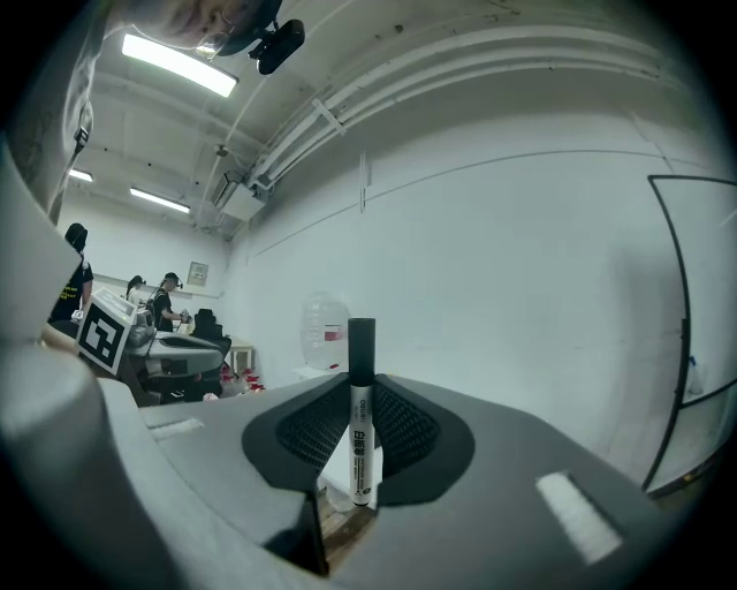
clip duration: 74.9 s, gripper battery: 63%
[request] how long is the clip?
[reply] the clip is 74.9 s long.
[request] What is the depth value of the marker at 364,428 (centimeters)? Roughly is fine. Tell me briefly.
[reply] The camera is 10 centimeters from the marker at 364,428.
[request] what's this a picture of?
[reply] a fisheye view from a gripper, with an upright marker between its dark textured fingers and a plain pale room behind it.
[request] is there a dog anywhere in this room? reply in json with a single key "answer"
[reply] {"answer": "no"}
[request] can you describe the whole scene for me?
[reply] it's a wide, round-edged view of a pale room with long ceiling lights and pipes running along the top of the wall. a gripper with dark textured fingers is in front with a marker standing between them, and part of someone's face with glasses shows at the top. a few people in dark or light tops are over on the left, near a black and white square tag.
